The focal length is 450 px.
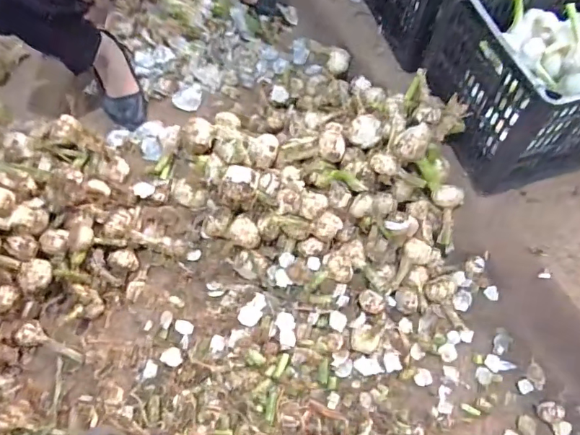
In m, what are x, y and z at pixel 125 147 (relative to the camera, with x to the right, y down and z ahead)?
(-0.331, -0.136, 0.980)

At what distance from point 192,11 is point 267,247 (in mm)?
593

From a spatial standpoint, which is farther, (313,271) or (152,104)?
(152,104)

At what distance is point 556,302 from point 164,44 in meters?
0.96

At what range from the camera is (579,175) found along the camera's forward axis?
830 millimetres

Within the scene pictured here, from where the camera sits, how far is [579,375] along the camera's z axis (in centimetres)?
71.0

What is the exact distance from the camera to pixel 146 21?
3.649 ft

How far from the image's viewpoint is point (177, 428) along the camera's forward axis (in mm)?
690

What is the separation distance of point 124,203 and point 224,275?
23.7 cm

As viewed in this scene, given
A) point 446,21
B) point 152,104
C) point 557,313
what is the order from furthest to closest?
point 152,104 → point 446,21 → point 557,313

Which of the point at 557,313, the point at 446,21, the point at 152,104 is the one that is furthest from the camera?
the point at 152,104

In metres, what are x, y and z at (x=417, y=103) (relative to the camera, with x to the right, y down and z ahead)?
(0.234, -0.203, 0.834)

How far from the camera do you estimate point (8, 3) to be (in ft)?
2.78

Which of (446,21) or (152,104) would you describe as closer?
(446,21)

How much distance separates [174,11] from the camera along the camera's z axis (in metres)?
1.11

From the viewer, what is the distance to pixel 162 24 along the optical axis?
1094 mm

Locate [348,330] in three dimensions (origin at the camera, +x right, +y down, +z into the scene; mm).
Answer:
(105, 200, 771)

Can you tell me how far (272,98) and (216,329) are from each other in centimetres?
50.8

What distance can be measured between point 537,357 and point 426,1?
0.67m

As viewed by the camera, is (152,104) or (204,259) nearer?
(204,259)

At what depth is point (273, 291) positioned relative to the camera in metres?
0.81

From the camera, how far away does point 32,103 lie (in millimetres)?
1029

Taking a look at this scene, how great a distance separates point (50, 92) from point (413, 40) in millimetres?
755
